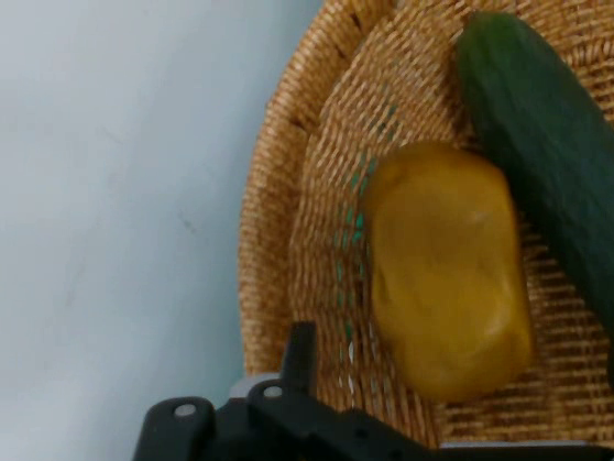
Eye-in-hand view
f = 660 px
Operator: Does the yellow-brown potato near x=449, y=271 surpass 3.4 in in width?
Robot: No
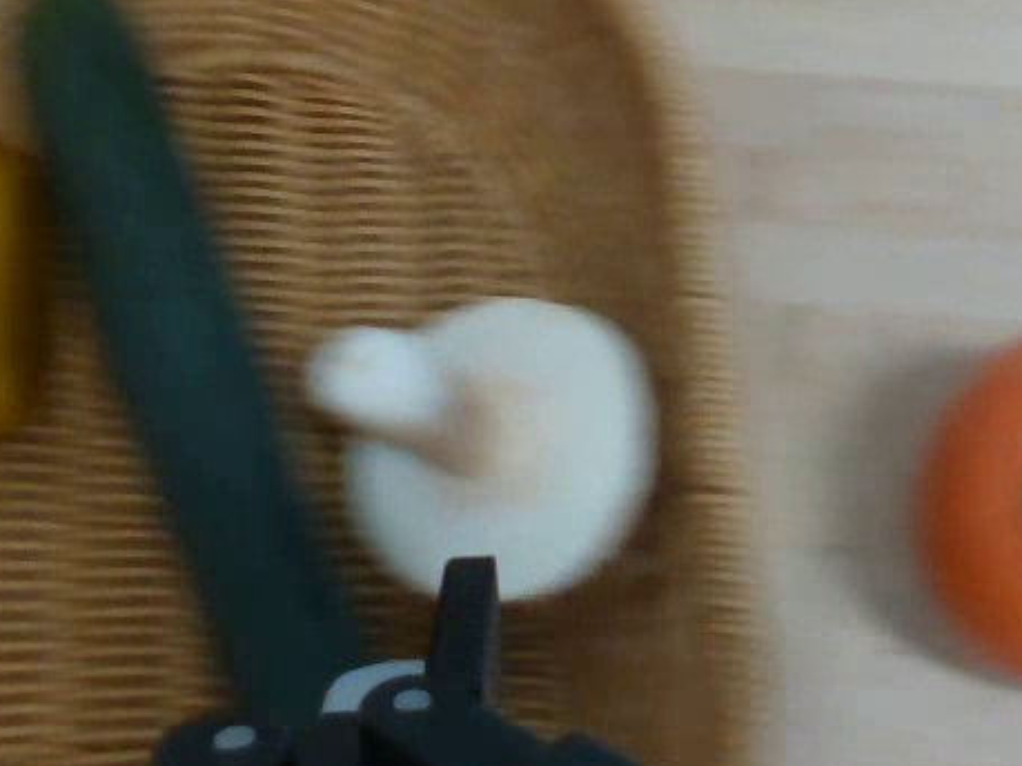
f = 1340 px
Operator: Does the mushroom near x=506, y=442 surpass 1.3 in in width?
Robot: Yes
